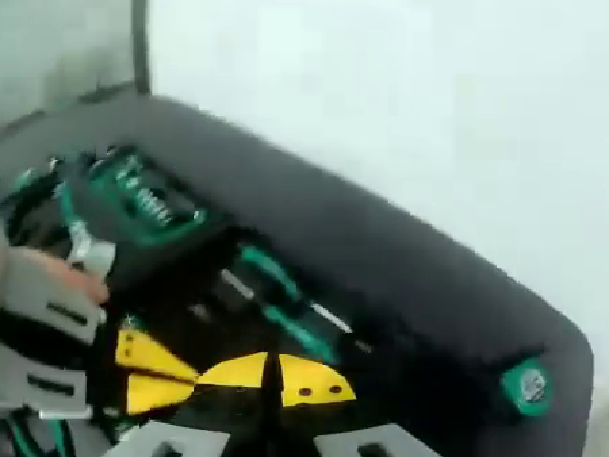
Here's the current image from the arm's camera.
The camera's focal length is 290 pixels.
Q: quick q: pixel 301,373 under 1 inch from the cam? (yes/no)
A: No
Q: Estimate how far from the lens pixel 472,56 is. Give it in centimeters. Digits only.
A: 23.5
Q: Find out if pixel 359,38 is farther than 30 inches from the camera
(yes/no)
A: No
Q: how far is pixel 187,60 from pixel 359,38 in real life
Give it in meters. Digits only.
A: 0.475
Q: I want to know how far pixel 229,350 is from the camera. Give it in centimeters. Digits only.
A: 17.5
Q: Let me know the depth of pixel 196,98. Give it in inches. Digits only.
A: 24.3
